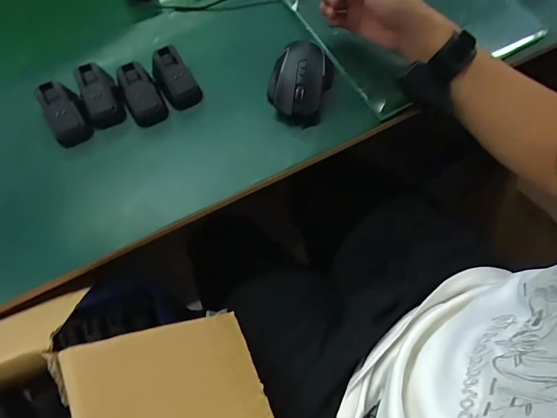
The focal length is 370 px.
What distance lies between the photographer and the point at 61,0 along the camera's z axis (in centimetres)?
55.8

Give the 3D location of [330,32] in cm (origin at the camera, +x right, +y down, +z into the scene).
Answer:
(7.0, -23.4, 49.3)

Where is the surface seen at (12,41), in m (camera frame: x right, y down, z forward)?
(-0.436, -0.274, 0.609)

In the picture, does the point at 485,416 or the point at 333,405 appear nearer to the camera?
the point at 485,416

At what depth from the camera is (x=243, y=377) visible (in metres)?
0.38

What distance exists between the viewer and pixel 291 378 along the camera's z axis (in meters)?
0.42

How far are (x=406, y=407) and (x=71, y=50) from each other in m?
0.70

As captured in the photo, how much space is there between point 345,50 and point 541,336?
397 millimetres

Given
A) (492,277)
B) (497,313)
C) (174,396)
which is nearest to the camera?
(174,396)

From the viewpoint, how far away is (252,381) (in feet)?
1.26

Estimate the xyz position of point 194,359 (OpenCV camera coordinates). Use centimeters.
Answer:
(-7.9, 14.1, 34.7)

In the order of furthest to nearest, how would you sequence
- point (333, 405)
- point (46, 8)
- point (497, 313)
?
point (46, 8) → point (333, 405) → point (497, 313)

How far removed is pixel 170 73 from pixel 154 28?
14.6 centimetres

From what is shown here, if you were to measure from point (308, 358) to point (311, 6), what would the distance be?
1.457 ft

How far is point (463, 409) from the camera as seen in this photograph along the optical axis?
1.013 ft

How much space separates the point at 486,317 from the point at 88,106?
49.1 cm

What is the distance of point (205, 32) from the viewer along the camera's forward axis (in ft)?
1.75

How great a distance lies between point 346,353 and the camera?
426mm

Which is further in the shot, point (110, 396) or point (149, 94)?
point (149, 94)

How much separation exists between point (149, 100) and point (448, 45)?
0.35 m

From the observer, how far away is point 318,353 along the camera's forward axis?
43.5cm

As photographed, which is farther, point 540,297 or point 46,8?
point 46,8

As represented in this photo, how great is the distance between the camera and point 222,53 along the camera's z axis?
55.5cm
